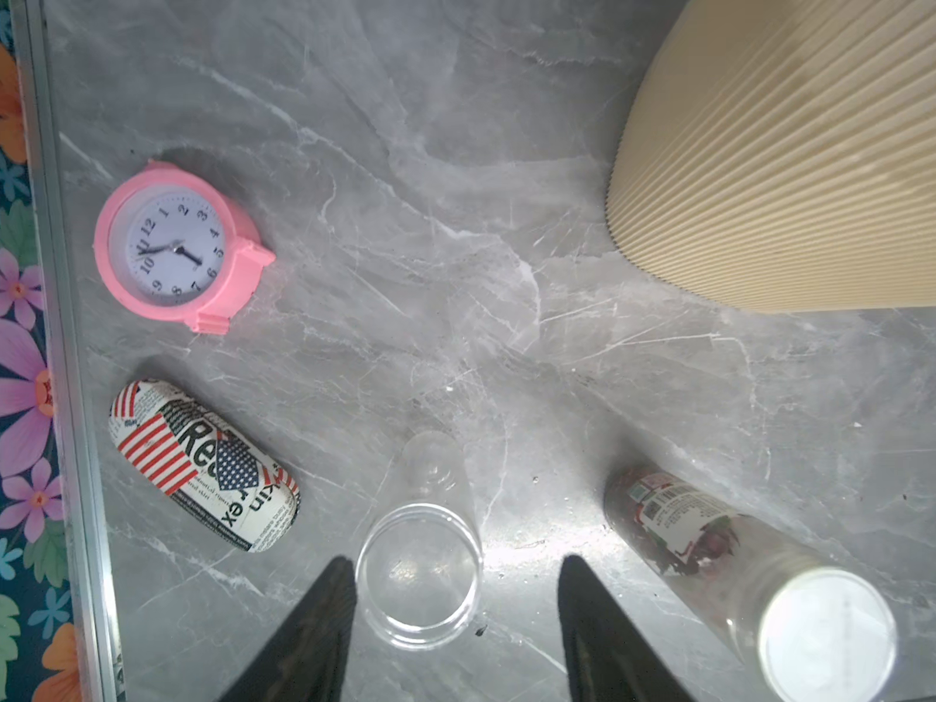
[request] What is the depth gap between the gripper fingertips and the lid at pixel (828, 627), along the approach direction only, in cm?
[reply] 4.0 centimeters
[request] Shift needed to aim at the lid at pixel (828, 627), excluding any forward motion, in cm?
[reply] Right by 16.0 centimeters, then down by 8.9 centimeters
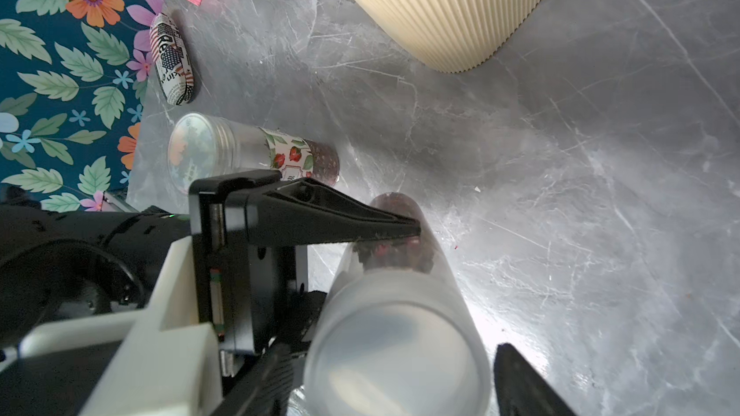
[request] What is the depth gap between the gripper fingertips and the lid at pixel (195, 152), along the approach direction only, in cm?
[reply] 16.6 centimeters
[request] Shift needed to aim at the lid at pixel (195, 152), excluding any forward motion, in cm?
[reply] Left by 15.6 centimeters, then up by 0.8 centimeters
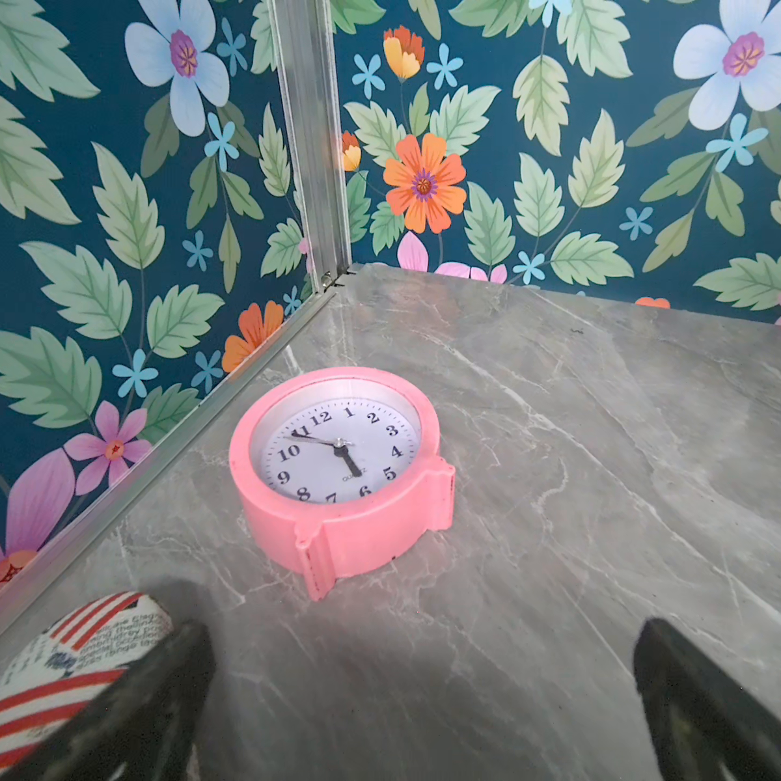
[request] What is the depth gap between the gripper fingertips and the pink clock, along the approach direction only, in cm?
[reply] 11.1 centimeters
